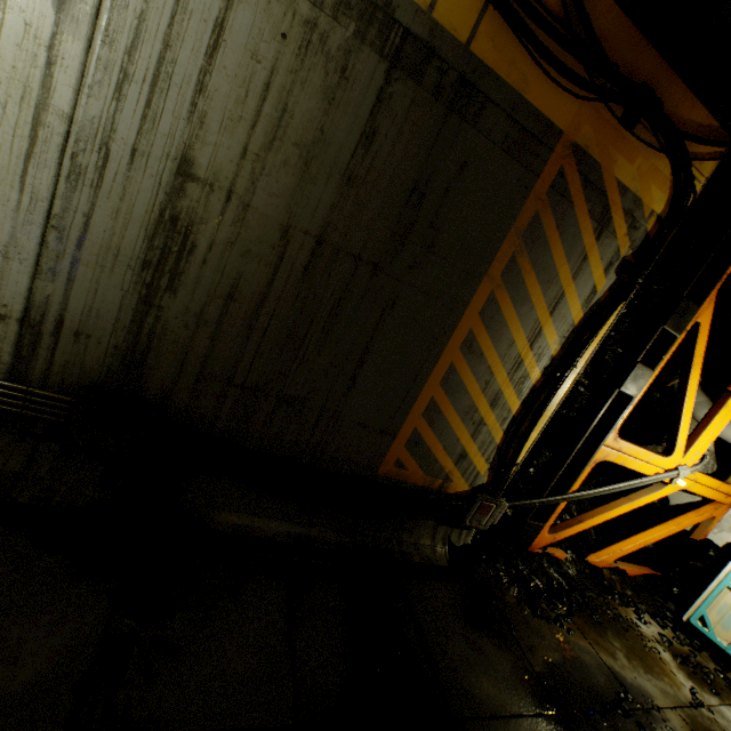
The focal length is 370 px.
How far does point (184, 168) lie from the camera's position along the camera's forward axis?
3.08m

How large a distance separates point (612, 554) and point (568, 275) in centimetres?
595

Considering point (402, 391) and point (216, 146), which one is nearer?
point (216, 146)

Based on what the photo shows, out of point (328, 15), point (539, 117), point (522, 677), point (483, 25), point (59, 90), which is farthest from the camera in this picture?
point (522, 677)

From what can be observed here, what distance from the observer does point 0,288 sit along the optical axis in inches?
121

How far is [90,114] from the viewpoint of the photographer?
2809 mm

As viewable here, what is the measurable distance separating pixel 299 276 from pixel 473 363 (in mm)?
2374

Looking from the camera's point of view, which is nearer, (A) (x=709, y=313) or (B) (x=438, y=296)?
(B) (x=438, y=296)

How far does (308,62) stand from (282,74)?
24cm

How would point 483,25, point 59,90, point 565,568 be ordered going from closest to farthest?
point 59,90, point 483,25, point 565,568

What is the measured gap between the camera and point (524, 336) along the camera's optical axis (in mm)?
4625

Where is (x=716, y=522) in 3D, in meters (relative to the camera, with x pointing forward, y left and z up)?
(7.71, -7.41, -3.31)

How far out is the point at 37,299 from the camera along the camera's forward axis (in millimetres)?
3158

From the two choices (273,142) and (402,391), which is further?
(402,391)

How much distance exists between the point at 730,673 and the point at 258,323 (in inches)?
371

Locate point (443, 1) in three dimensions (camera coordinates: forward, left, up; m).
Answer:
(3.12, -0.67, 3.10)

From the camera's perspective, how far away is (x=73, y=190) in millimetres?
2949

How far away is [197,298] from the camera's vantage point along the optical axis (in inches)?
137

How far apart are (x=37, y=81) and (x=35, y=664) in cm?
408

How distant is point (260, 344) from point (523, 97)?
3.57 meters

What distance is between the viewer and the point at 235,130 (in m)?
3.08

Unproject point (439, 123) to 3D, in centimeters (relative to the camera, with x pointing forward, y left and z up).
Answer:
(346, -70, 229)

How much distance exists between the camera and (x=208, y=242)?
3332 millimetres
